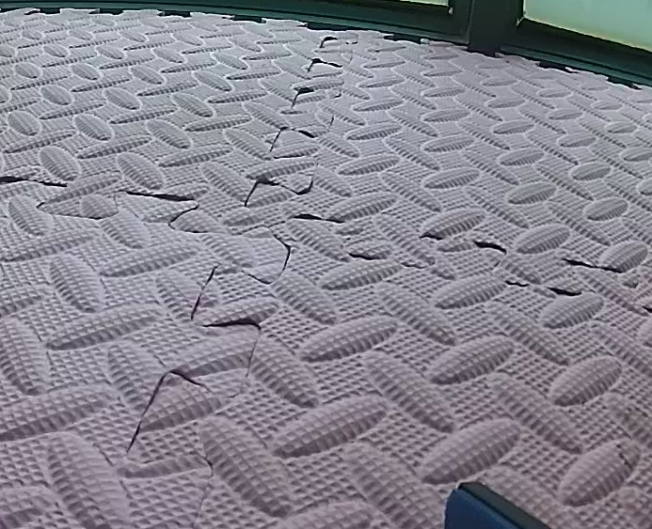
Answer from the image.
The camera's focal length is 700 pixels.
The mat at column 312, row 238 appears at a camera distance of 260 millimetres.
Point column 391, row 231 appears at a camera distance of 269 millimetres.
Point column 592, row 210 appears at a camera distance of 304 millimetres.
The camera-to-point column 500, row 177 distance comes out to 319 millimetres.
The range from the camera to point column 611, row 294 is 251 millimetres.
